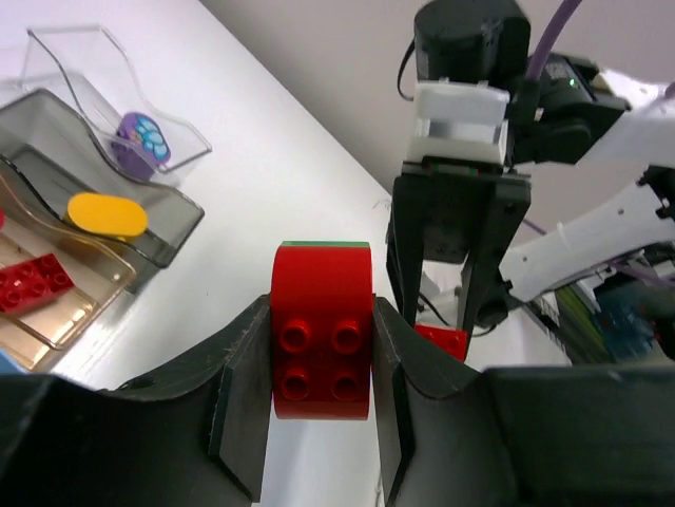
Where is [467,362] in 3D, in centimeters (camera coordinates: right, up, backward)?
(21.7, -18.7, -70.9)

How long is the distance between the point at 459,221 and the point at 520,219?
40 millimetres

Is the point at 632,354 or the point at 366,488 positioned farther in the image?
the point at 632,354

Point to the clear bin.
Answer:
(74, 53)

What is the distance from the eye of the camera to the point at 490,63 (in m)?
0.27

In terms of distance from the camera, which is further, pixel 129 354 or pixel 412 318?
pixel 129 354

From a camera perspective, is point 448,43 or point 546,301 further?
point 546,301

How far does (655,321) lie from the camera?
398.7 centimetres

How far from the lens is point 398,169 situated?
839 mm

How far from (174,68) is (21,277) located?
1.218ft

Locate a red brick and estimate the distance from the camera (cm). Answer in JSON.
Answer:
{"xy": [322, 343], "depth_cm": 13.0}

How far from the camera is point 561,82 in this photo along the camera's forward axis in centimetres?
30.2

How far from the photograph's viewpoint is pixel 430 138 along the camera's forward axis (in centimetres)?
23.4

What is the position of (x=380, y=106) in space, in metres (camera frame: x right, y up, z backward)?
(0.072, 0.275, -0.769)

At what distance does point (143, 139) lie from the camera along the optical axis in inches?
16.33

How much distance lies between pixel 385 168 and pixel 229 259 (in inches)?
18.67

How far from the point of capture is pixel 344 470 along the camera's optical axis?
0.43 meters

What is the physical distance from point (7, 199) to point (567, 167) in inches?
32.04

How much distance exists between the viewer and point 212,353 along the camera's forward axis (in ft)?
0.30
